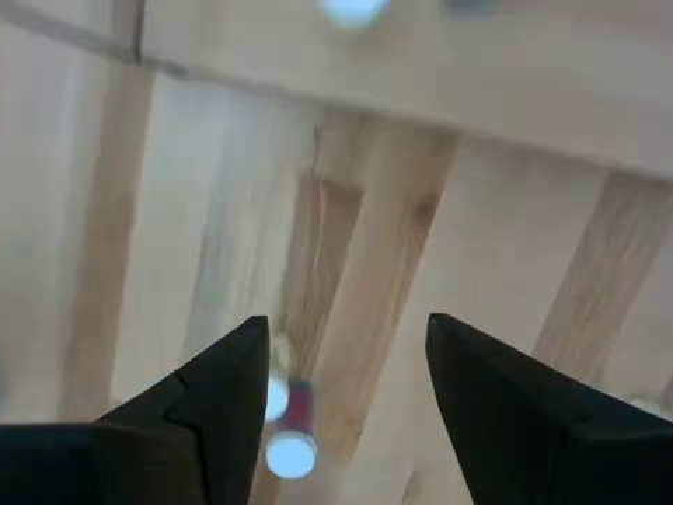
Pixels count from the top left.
The distance between the lens and pixel 317,256 is 277 millimetres.
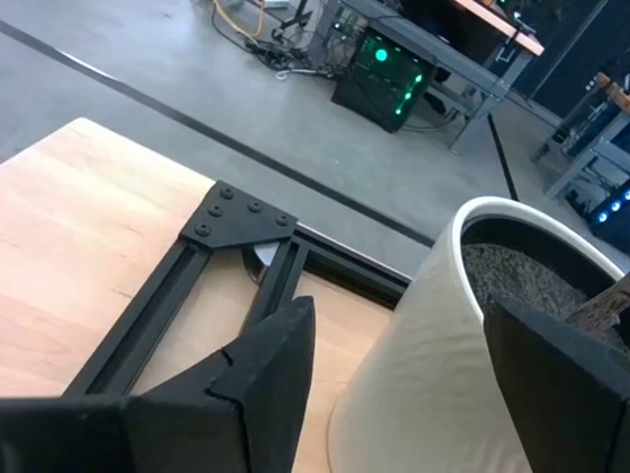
The distance between the lens and pixel 172,66 is 2199 millimetres.
